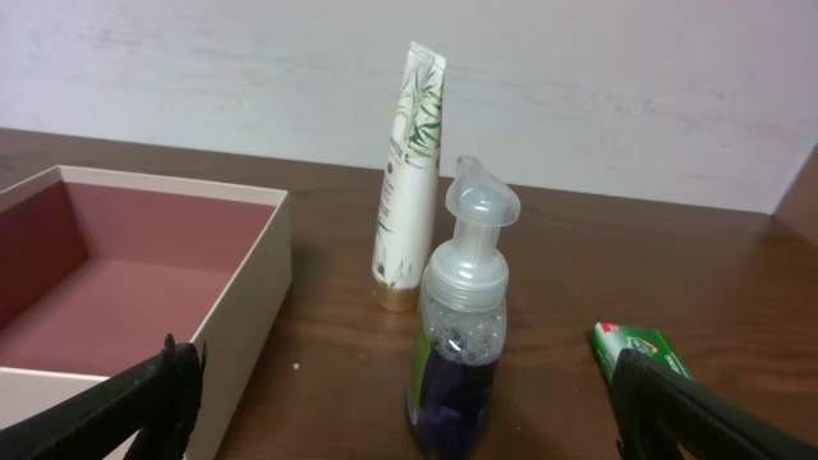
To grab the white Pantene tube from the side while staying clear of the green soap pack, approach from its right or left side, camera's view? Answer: left
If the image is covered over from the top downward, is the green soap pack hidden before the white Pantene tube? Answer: no
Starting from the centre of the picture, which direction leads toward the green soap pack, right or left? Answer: right
